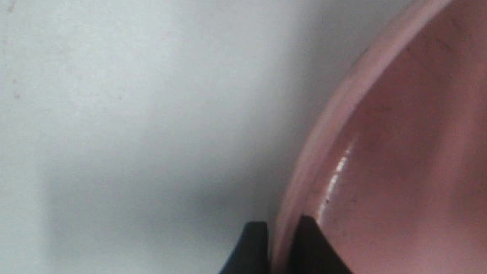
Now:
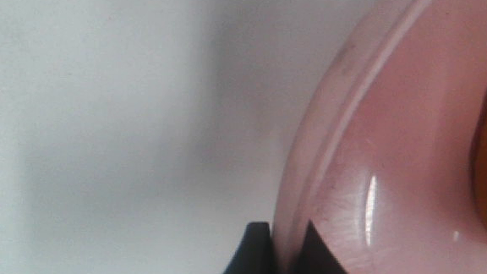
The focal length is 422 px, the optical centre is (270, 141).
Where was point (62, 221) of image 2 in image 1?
[104, 272]
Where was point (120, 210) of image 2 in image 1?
[167, 266]
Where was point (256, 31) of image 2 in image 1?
[347, 58]
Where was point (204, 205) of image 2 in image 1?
hidden
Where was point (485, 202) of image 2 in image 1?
out of view
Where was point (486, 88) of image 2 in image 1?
out of view
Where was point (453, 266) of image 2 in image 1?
out of view
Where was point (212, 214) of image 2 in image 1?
out of view
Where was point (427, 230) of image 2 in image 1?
out of view
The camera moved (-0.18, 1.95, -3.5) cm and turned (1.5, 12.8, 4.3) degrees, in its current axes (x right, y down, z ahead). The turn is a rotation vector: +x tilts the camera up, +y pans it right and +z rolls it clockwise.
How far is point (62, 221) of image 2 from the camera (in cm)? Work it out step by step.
Same point in image 1: (104, 272)
Lens distortion: small
With the camera's turn undone = (104, 272) rotated by (-1.5, -12.8, -4.3) degrees = (-7, 319)
Disparity in y = 319 - 221 = 98 px
Pixels from centre = 319 - 141 = 178 px
Depth = (focal length * move down - pixels from centre * move ahead) / disparity = (422 * 1.95 - 178 * (-3.5)) / 98 = (822.9 - (-623)) / 98 = 1445.9 / 98 = 14.8 cm
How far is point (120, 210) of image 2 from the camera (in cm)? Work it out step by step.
Same point in image 1: (167, 266)
Lens distortion: small
With the camera's turn undone = (167, 266) rotated by (-1.5, -12.8, -4.3) degrees = (70, 301)
Disparity in y = 301 - 210 = 91 px
Pixels from centre = 301 - 141 = 160 px
Depth = (focal length * move down - pixels from centre * move ahead) / disparity = (422 * 1.95 - 160 * (-3.5)) / 91 = (822.9 - (-560)) / 91 = 1382.9 / 91 = 15.2 cm
